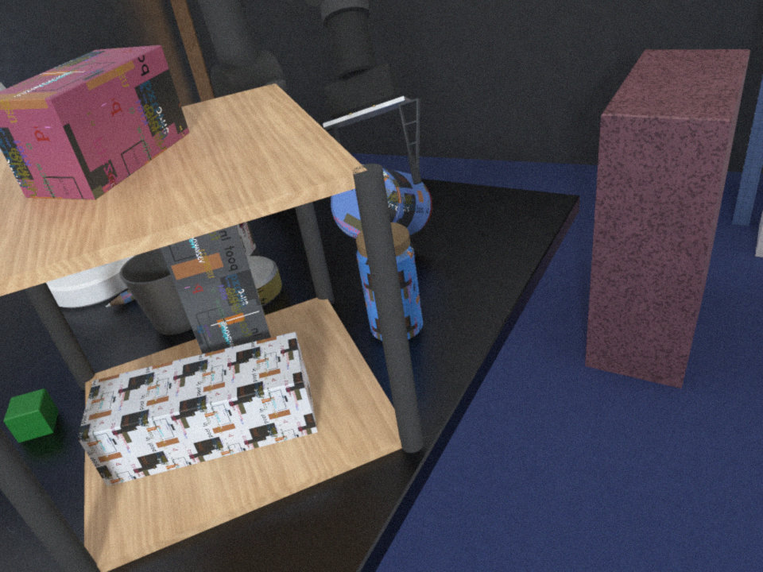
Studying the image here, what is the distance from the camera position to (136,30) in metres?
3.436

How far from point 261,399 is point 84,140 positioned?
257 mm

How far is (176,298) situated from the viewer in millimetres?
739

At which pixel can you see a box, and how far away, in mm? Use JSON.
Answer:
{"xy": [197, 409], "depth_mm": 544}

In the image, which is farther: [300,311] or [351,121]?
[351,121]

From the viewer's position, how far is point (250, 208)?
0.402 metres

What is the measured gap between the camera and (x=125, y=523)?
0.535 m

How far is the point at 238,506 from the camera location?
53.3 cm

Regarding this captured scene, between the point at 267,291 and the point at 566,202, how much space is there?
0.452 m

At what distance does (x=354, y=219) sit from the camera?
2.426 ft

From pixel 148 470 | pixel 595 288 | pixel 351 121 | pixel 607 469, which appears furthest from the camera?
pixel 595 288

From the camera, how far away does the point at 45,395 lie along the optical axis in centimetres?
66.0

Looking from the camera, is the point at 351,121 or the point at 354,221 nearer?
the point at 354,221

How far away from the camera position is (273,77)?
37.61 inches

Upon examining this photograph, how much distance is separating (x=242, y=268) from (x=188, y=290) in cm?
5.4

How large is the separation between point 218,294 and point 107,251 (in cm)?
22.9

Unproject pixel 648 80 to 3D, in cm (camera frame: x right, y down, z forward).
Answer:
(70.1, -54.0, 162.7)

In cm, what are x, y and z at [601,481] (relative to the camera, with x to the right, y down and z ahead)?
(56.8, 50.6, 160.0)
